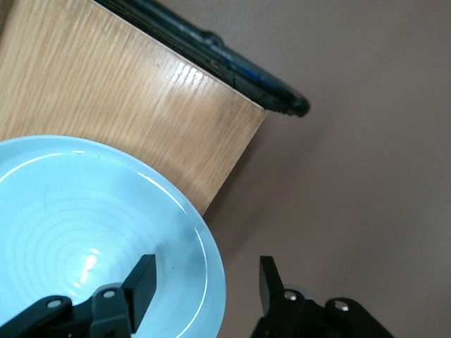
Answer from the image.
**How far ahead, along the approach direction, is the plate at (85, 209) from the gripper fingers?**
0.8 cm

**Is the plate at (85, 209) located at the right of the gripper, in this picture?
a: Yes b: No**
b: No

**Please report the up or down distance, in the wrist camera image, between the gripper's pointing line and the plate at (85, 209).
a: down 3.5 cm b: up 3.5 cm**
b: up 3.5 cm

